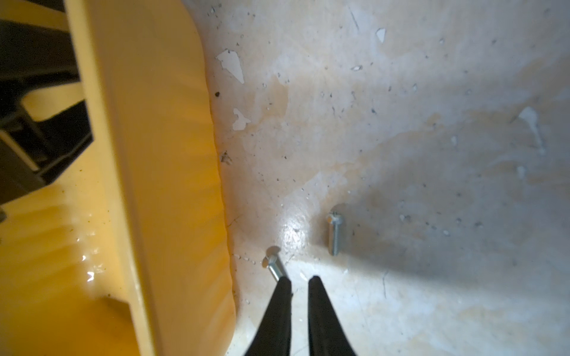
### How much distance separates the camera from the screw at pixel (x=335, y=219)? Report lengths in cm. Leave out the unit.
10.9

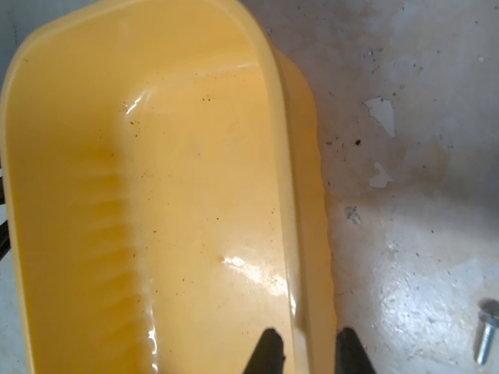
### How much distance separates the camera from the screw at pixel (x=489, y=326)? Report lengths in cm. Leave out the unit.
14.2

